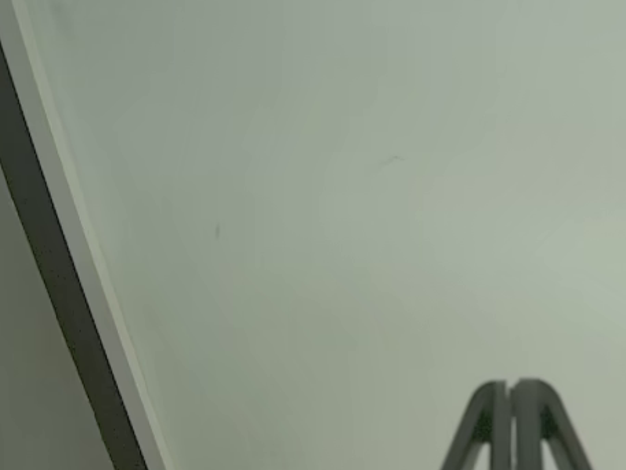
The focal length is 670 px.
Check whether the distance from the camera to point (263, 189) is below 100 cm. Reply YES or NO.
=> YES
Based on this photo, what's the distance between point (326, 26) and point (263, 189)? Reply in plain English.
=> The real-world distance between point (326, 26) and point (263, 189) is approximately 16 cm.
I'm checking: point (326, 26) further than 100 cm from the camera? Reply YES or NO.
=> NO
Point (130, 44) or point (249, 424), which one's closer? Reply in plain English.
=> Point (249, 424) and point (130, 44) differ in depth, and the closer of them is point (130, 44).
the depth at point (532, 317)? Reply in plain English.
=> Judging by eye, point (532, 317) is 65 cm from the camera.
